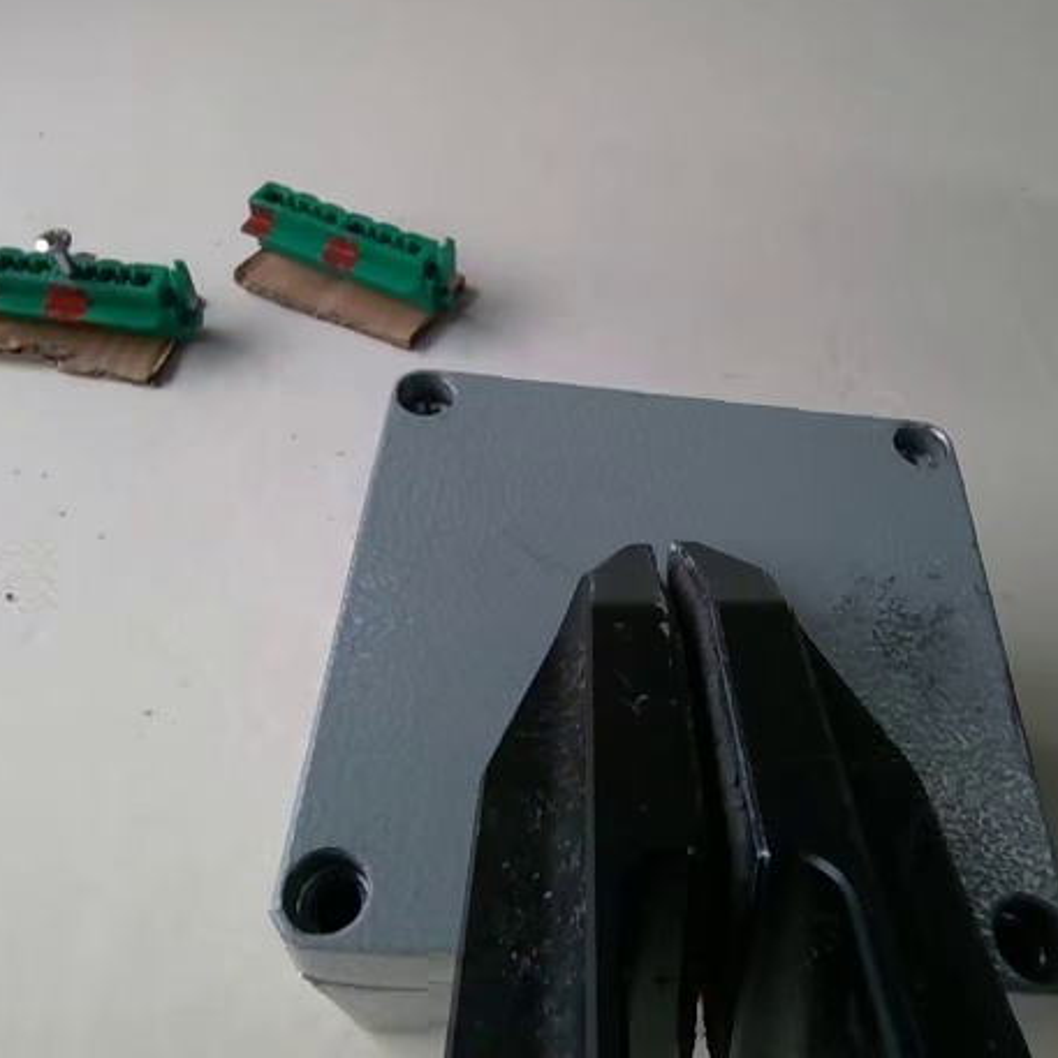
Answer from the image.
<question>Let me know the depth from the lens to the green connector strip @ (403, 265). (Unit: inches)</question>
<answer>8.0 inches from the camera.</answer>
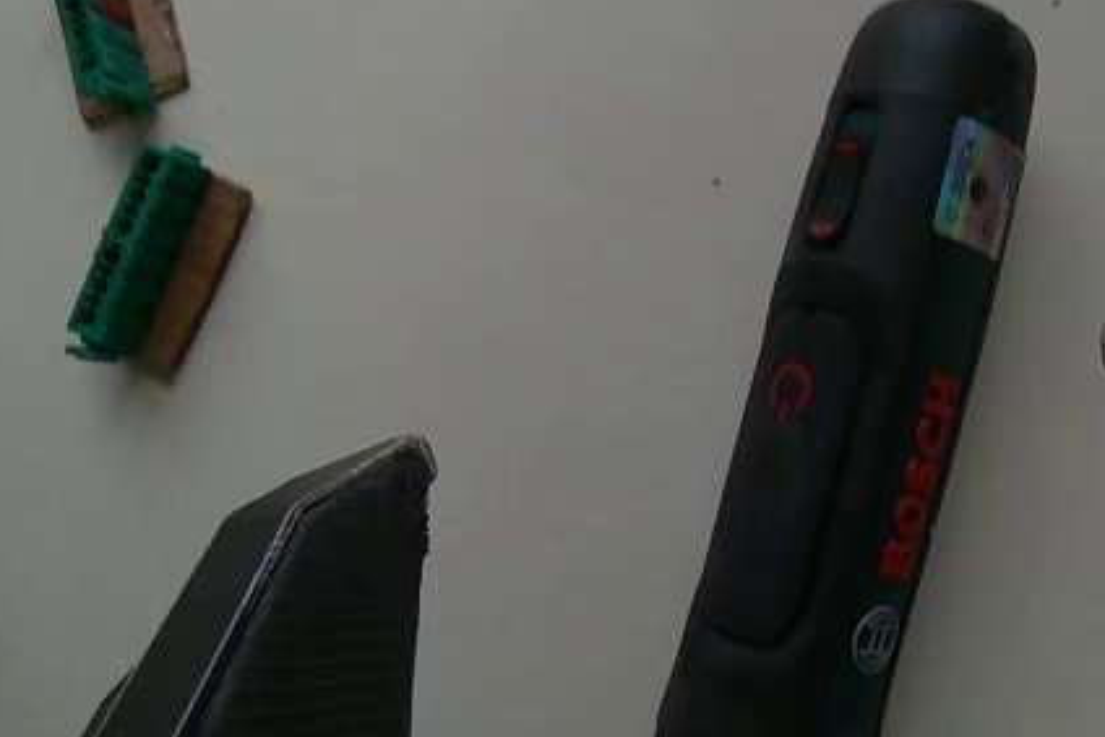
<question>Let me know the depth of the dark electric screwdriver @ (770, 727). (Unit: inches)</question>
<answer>6.2 inches from the camera.</answer>
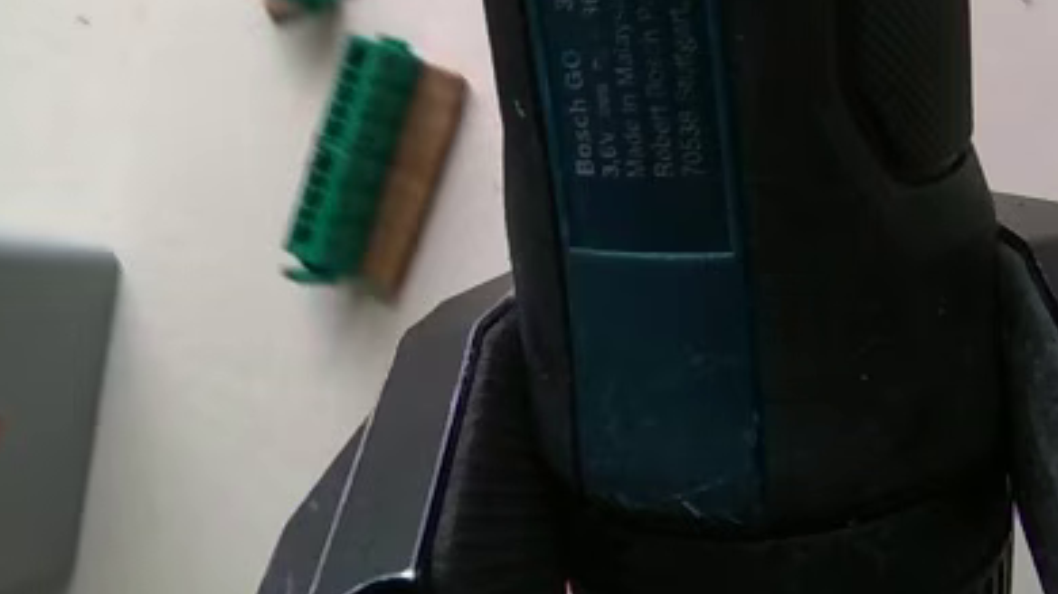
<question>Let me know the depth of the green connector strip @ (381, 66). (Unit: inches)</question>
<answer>7.2 inches from the camera.</answer>
